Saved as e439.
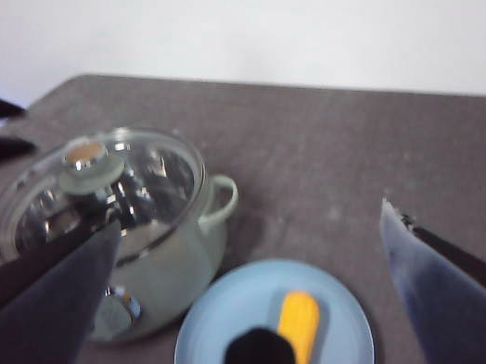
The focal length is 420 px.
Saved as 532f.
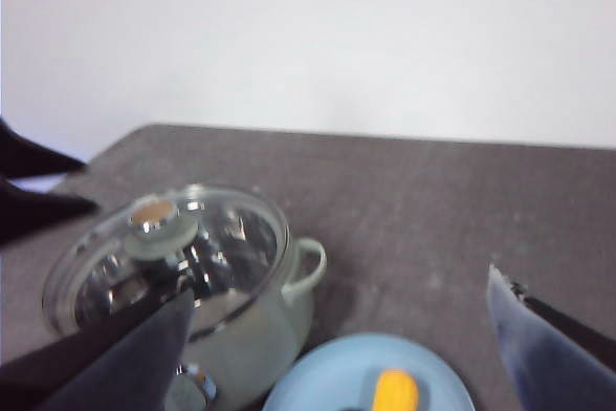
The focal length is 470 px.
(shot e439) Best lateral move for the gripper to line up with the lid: left.
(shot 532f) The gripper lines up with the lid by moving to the left.
